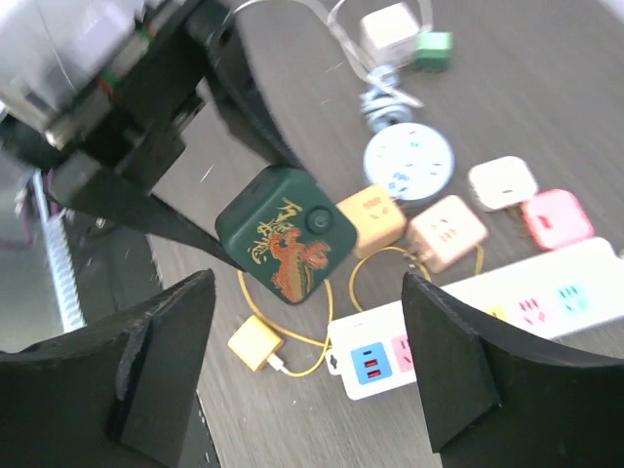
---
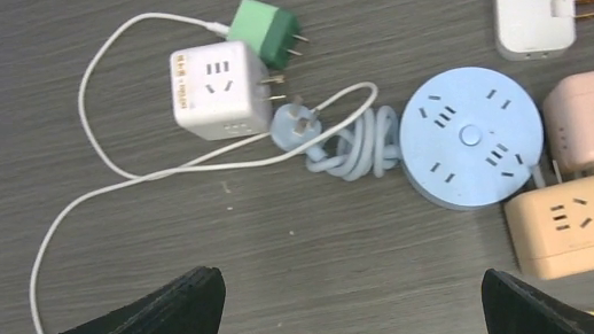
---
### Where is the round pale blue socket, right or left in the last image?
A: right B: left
A

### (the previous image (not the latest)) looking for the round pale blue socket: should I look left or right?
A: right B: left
A

